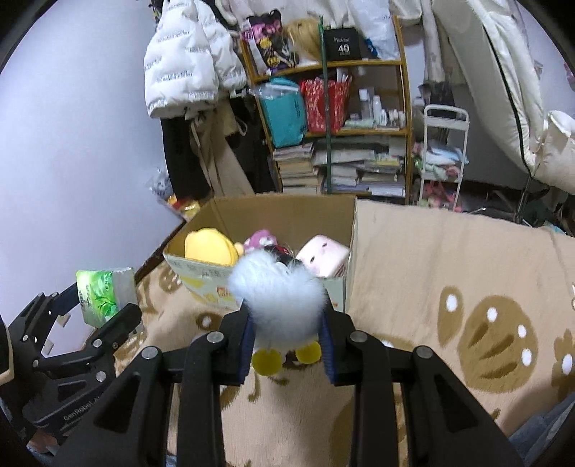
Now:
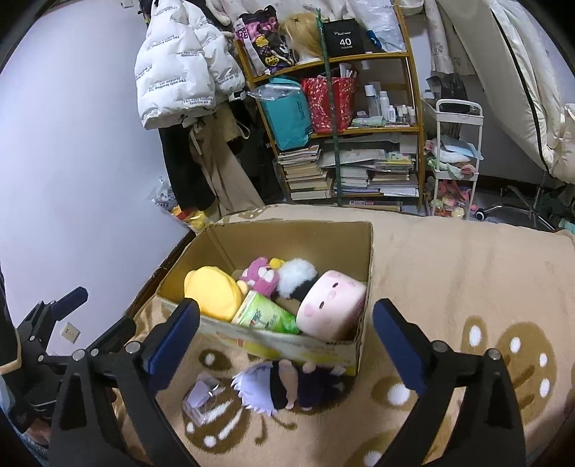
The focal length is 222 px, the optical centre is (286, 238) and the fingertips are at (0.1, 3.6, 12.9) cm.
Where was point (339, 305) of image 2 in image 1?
[327, 260]
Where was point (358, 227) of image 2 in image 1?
[344, 200]
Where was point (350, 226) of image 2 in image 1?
[337, 199]
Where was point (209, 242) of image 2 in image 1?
[210, 213]
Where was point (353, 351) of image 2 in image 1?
[340, 287]
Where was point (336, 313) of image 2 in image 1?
[325, 266]
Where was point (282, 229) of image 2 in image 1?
[278, 201]
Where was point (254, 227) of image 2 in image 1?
[254, 200]
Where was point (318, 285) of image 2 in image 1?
[309, 244]
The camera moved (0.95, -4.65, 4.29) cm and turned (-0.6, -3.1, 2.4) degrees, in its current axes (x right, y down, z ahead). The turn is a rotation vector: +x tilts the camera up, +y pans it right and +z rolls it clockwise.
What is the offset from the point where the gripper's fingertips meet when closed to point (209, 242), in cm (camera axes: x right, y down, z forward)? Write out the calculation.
Match in image 1: (210, 213)
Lens distortion: small
With the camera's turn undone = (210, 213) rotated by (0.6, 3.1, -2.4) degrees = (222, 214)
Disparity in y = 214 − 242 = -28 px
Pixels from centre = 214 − 238 = -24 px
Depth = (focal length × move down − pixels from centre × move ahead) / disparity = (222 × (-4.65) − (-24) × 4.29) / (-28) = (-1032.3 − (-102.96)) / (-28) = -929.34 / (-28) = 33.2 cm
Right of the camera ≈ -12.0 cm
Down from the camera ≈ 0.7 cm
Offset = (right, down, depth) − fingertips = (-12.0, 0.7, 33.2) − (0.1, 3.6, 12.9) = (-12.1, -2.9, 20.3) cm
Between the fingers? no
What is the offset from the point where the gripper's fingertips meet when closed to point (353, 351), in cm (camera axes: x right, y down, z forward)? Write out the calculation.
Match in image 1: (340, 287)
Lens distortion: too large to triangulate
Depth ≈ 15.2 cm
Right of the camera ≈ 5.3 cm
Down from the camera ≈ 8.8 cm
Offset = (right, down, depth) − fingertips = (5.3, 8.8, 15.2) − (0.1, 3.6, 12.9) = (5.2, 5.2, 2.3) cm
Between the fingers? no
